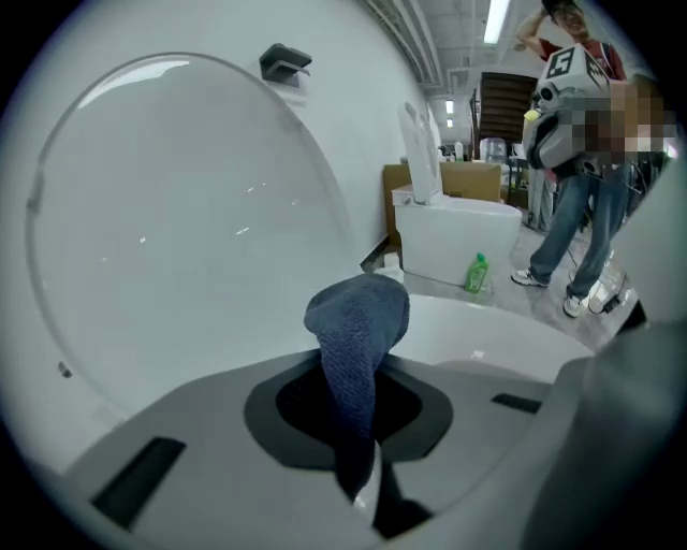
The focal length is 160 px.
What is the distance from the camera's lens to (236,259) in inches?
5.30

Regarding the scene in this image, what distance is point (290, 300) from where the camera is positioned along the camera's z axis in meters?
0.18

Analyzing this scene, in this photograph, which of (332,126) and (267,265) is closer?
(267,265)

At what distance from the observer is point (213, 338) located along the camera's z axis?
115 mm

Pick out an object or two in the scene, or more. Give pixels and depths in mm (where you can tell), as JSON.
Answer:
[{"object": "cloth", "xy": [361, 312], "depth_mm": 89}, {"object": "lid", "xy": [184, 215]}]

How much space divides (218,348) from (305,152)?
24.7 cm

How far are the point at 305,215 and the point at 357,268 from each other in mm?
122

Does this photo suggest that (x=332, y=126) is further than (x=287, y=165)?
Yes

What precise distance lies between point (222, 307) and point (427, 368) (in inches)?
6.32

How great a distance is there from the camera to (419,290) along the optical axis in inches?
34.23

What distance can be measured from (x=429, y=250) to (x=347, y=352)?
916 mm

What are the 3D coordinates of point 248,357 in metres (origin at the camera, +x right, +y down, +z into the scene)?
(-0.095, 0.086, 0.138)

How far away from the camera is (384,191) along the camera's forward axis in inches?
45.60

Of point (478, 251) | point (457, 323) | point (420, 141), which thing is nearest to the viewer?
point (457, 323)

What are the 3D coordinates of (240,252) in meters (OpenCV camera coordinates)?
(-0.097, -0.018, 0.138)

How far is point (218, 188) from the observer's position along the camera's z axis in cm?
11.6

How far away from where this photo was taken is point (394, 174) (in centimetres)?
105.1

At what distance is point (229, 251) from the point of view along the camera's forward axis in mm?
129
